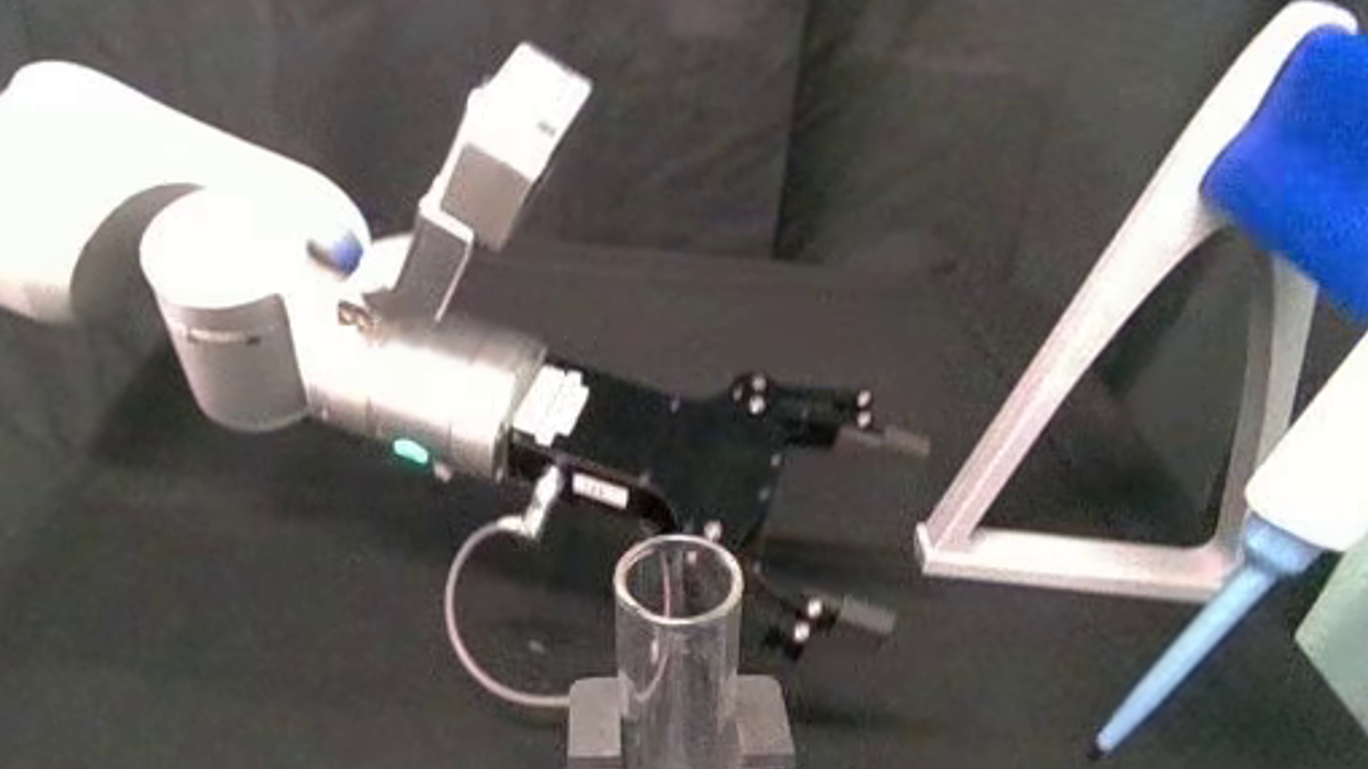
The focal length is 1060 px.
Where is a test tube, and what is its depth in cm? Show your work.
Location: (678, 582)
Edge pixels: (622, 730), (735, 729)
Size in the image = √((735 − 622)² + (730 − 729)²) = 113 px
Actual size ≈ 1.5 cm
Distance from the camera = focal length × actual size ÷ size in the image = 1060 × 1.5 ÷ 113 = 14.1 cm
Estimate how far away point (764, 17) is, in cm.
72.0
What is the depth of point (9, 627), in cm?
43.7
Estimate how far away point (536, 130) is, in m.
0.285
